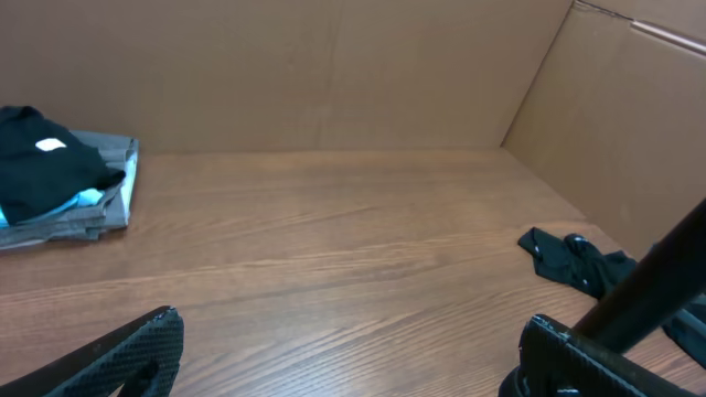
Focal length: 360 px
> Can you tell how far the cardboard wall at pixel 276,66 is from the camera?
The camera is 804 mm from the cardboard wall at pixel 276,66.
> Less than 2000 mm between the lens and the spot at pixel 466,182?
yes
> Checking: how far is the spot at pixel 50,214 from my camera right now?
Roughly 551 mm from the viewpoint.
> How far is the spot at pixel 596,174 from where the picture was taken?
Approximately 973 mm.
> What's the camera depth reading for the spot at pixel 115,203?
Roughly 618 mm from the viewpoint.
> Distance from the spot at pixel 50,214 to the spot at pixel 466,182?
I'd say 926 mm.
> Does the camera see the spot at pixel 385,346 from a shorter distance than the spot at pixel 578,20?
yes
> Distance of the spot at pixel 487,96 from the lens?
The depth is 1090 mm.
